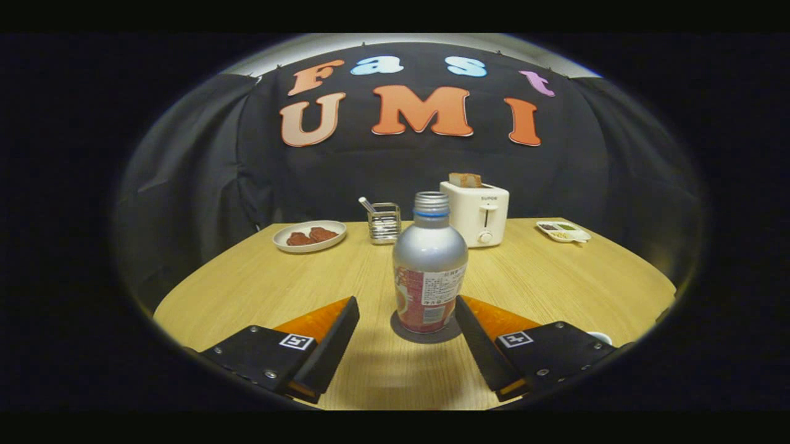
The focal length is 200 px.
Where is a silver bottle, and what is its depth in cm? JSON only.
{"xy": [429, 259], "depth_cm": 16.4}
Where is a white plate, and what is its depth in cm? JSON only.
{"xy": [309, 236], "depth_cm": 54.0}
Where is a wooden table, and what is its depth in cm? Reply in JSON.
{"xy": [259, 284], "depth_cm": 32.2}
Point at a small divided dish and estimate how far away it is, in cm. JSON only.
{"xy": [563, 230], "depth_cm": 49.5}
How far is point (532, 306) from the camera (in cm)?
25.2
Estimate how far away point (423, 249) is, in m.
0.166
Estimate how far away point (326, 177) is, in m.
0.836
